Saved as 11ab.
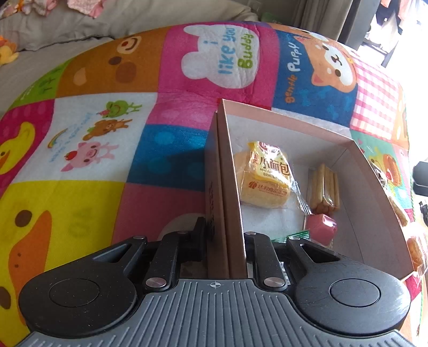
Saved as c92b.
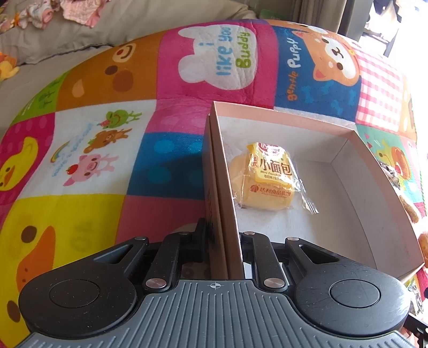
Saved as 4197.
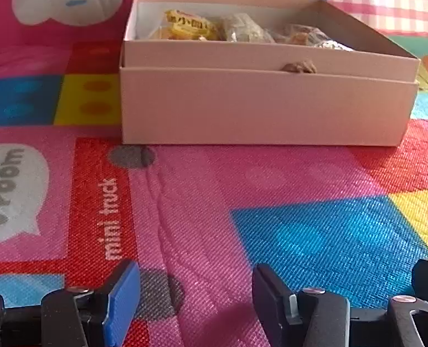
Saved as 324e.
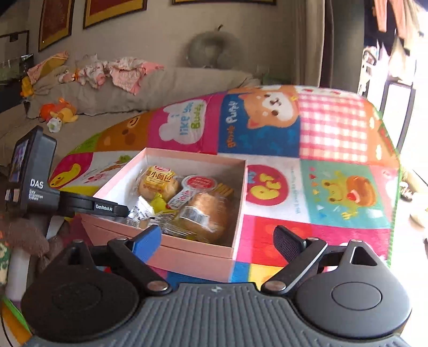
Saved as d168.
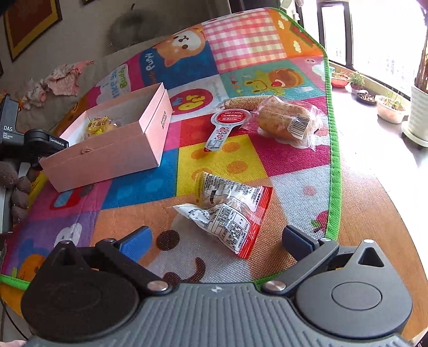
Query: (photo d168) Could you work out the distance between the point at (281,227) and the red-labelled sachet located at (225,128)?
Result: About 16.4 cm.
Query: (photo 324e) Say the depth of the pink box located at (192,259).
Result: Depth: 20.0 cm.
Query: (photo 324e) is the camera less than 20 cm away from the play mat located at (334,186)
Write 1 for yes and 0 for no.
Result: 0
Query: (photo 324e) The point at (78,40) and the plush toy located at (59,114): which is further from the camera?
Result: The farther one is the point at (78,40).
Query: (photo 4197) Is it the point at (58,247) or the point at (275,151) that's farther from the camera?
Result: I think the point at (275,151).
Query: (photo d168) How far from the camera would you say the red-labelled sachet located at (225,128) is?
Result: I'd estimate 26.9 cm.
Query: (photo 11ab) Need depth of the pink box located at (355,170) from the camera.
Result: 21.3 cm or so.
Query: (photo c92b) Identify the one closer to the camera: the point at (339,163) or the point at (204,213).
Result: It's the point at (204,213).
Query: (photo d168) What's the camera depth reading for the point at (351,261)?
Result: That's 6.2 cm.
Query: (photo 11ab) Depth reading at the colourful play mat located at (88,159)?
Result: Looks like 18.8 cm.
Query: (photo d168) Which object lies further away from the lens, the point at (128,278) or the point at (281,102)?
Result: The point at (281,102) is further away.
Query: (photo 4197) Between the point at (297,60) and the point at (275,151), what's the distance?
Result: Estimated: 6.0 cm.
